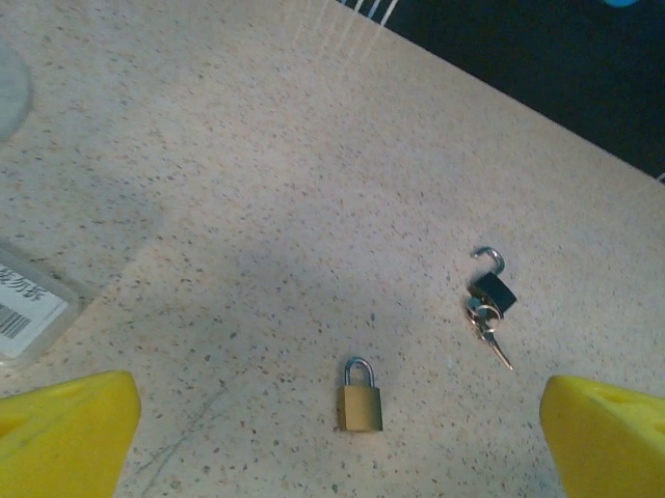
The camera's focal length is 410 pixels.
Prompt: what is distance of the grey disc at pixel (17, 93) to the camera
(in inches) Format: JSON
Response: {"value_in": 9}

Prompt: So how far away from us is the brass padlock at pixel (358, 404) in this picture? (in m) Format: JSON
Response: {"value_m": 0.23}

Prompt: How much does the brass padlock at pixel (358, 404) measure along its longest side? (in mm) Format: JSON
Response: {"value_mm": 44}

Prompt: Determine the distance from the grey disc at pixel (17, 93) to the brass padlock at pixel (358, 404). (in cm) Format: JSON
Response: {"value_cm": 27}

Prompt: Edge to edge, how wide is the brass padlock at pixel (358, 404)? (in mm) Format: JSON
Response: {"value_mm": 25}

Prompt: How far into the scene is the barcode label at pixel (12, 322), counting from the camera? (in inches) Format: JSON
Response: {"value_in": 7}

